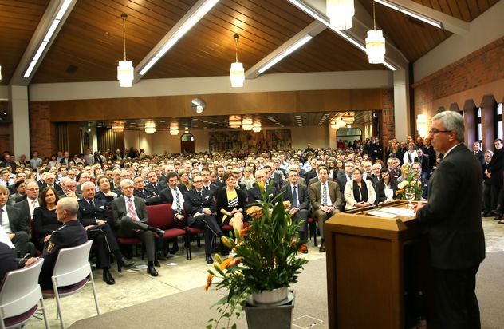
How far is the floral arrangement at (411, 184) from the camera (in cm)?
343.2
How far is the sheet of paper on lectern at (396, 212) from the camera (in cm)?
301.8
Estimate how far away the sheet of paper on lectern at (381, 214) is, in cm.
288.1
